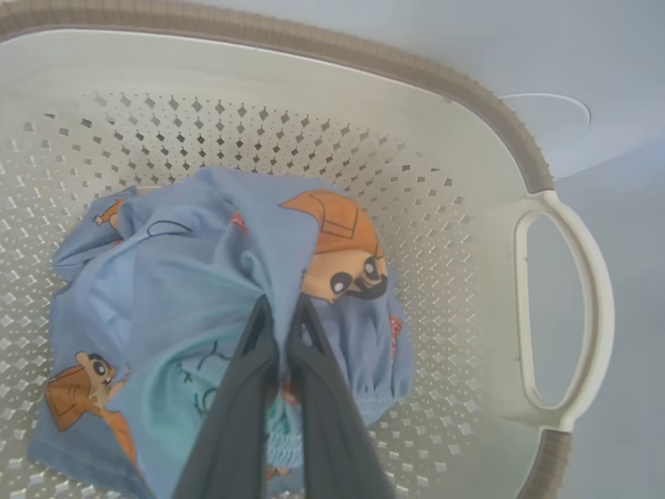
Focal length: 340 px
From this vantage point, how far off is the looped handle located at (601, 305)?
Maybe 15 cm.
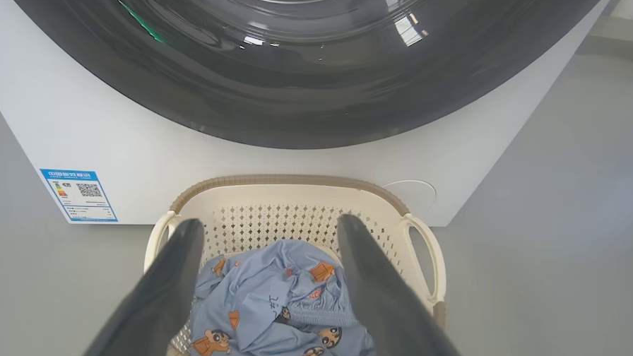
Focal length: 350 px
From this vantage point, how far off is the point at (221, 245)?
Maybe 47 cm.
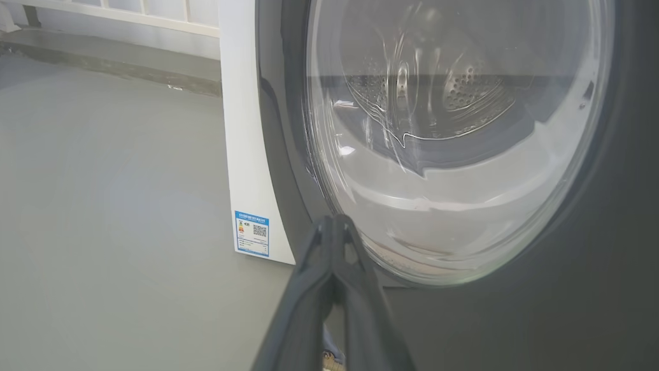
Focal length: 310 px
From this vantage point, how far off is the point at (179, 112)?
Maybe 108 cm.
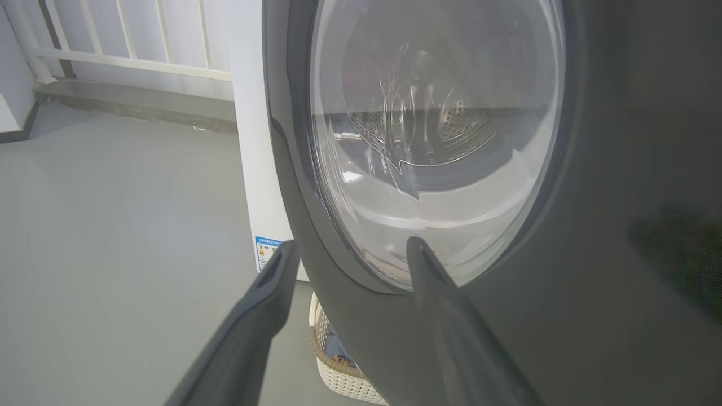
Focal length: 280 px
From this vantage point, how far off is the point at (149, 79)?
Maybe 121 cm.
